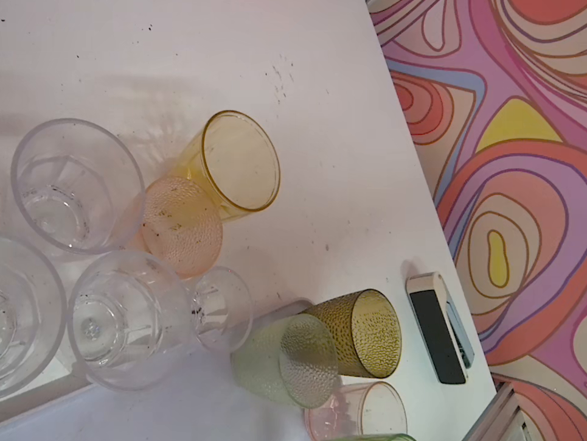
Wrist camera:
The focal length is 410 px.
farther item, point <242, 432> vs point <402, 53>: point <402, 53>
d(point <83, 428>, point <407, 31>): 803 mm
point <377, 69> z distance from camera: 756 mm
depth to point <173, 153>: 402 mm
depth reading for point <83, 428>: 270 mm
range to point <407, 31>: 826 mm
